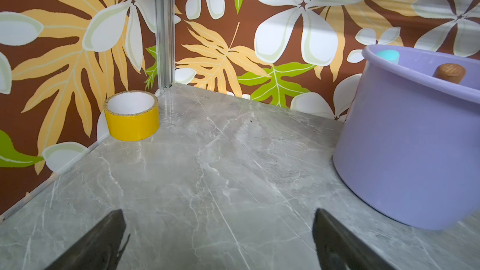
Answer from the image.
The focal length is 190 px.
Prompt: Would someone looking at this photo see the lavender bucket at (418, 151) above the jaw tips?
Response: Yes.

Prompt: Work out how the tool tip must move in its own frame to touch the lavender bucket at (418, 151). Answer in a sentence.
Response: The hand-frame displacement from the fingertips to the lavender bucket at (418, 151) is 21.6 centimeters right, 3.8 centimeters down and 10.3 centimeters forward.

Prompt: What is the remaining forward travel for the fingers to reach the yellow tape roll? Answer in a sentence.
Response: In the gripper's forward direction, the gap from the tips to the yellow tape roll measures 21.3 centimeters.

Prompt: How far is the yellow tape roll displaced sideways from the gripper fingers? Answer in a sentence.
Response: The left/right displacement of the yellow tape roll relative to the tool tip is 13.8 centimeters left.

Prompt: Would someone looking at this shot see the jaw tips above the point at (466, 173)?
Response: No.

